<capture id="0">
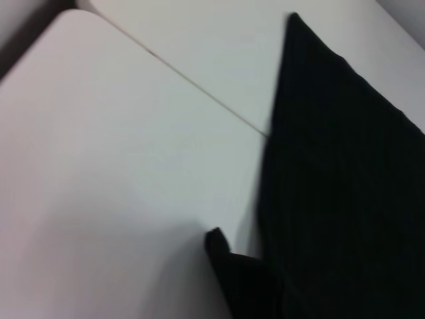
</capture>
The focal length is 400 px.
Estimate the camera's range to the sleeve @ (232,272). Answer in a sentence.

Looking through the camera, the sleeve @ (232,272) is about 29.1 cm away.

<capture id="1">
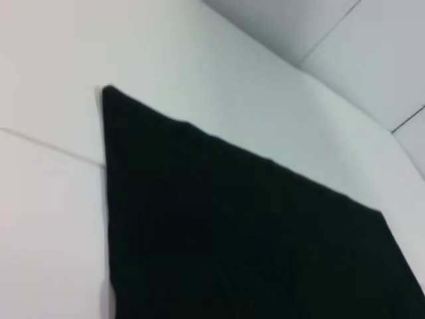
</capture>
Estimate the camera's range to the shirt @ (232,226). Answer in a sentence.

In this image, the depth of the shirt @ (232,226) is roughly 40.3 cm.

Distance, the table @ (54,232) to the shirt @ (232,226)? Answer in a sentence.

The direct distance between the table @ (54,232) and the shirt @ (232,226) works out to 18.1 cm.

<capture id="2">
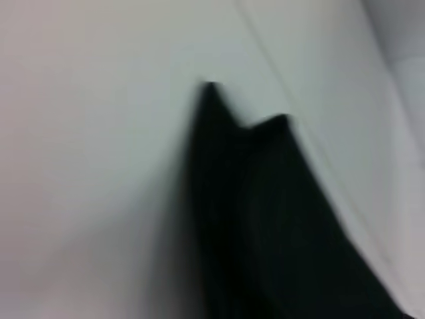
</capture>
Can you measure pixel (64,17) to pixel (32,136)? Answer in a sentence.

The distance from pixel (64,17) to pixel (32,136) is 6.6 cm.

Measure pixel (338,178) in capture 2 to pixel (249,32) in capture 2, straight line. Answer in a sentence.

From pixel (338,178) in capture 2 to pixel (249,32) in capture 2 it is 21.9 cm.

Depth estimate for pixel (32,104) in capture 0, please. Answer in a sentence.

The estimated depth of pixel (32,104) in capture 0 from the camera is 27.3 cm.

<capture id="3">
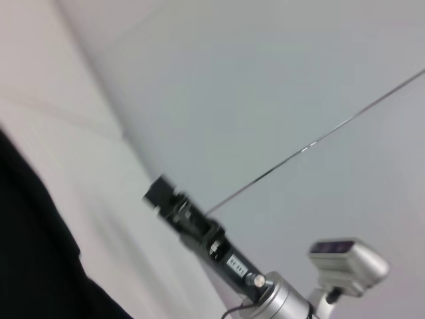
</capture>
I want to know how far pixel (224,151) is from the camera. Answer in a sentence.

The depth of pixel (224,151) is 68.4 cm.

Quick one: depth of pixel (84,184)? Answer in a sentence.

Pixel (84,184) is at a depth of 50.2 cm.

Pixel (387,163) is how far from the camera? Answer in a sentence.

The distance between the lens and pixel (387,163) is 63.2 cm.

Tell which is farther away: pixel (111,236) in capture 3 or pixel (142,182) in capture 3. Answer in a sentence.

Of the two, pixel (111,236) in capture 3 and pixel (142,182) in capture 3, the farther is pixel (142,182) in capture 3.

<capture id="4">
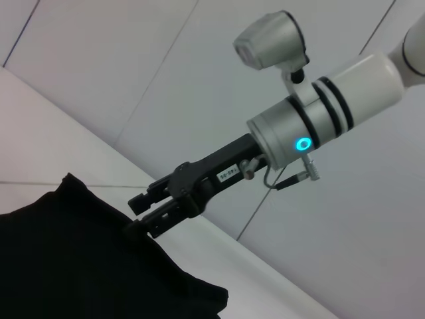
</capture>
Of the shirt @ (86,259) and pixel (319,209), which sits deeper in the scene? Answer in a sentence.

Of the pair the shirt @ (86,259) and pixel (319,209), the one farther out is pixel (319,209).

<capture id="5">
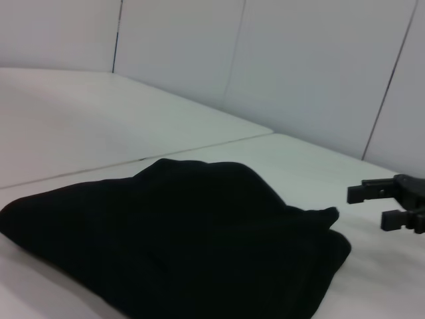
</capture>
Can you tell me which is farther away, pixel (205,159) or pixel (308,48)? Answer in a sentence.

For pixel (205,159) versus pixel (308,48), the deeper object is pixel (308,48).

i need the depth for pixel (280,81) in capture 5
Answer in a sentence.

Along the camera's viewing axis, pixel (280,81) in capture 5 is 90.7 cm out.

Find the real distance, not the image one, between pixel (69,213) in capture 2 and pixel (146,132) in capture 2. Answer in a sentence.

The estimated distance from pixel (146,132) in capture 2 to pixel (69,213) in capture 2 is 7.1 cm.

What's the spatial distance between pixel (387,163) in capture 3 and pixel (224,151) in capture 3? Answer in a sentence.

The estimated distance from pixel (224,151) in capture 3 to pixel (387,163) in capture 3 is 25.5 cm.

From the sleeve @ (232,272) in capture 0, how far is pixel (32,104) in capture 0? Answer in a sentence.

The estimated distance from pixel (32,104) in capture 0 to the sleeve @ (232,272) in capture 0 is 18.0 cm.

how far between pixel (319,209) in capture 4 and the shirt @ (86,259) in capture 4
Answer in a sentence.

The vector from pixel (319,209) in capture 4 to the shirt @ (86,259) in capture 4 has a length of 49.7 cm.

